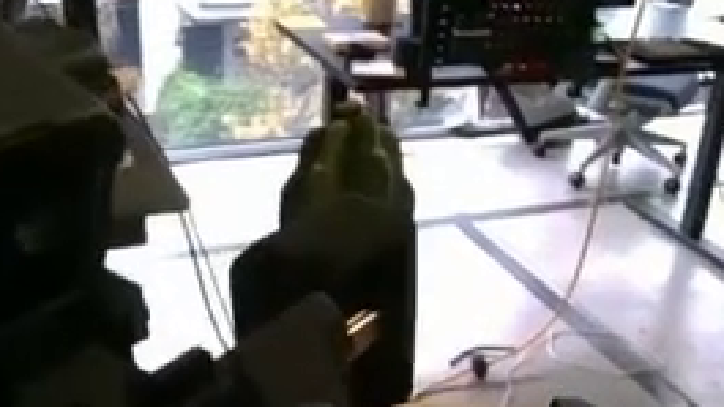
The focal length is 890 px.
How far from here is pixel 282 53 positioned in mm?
3751

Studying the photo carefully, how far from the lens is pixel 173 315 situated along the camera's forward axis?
2670 millimetres

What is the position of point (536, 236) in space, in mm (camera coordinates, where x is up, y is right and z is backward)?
(-122, 629, -3200)

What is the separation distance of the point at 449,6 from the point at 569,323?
3.478 feet

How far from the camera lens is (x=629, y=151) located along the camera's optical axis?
3.824 m

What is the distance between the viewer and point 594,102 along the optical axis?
12.267ft

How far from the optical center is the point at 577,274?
2940 mm

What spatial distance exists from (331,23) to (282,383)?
8.501ft

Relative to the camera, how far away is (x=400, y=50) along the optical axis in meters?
2.266

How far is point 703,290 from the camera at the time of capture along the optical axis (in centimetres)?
286.8

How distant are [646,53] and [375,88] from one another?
832 mm

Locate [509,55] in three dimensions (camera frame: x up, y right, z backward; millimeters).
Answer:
(363, 367, -2252)

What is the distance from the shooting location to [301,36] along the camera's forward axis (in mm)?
2545

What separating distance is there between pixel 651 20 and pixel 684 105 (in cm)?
85.5

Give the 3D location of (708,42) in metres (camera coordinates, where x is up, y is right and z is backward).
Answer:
(0.461, 1.001, -2.604)

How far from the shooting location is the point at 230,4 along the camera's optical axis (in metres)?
3.602
